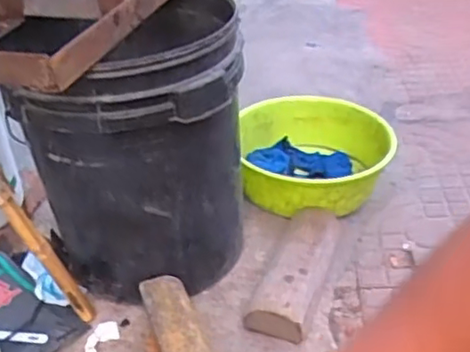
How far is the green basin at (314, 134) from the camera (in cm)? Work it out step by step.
Opposite edges: (240, 152), (396, 152)
Physical size ≈ 31.1 cm
Size in the image = 396 − 240 = 156 px
Focal length ≈ 620 px
Depth = focal length × physical size / size in the image = 620 × 31.1 / 156 = 123.6 cm
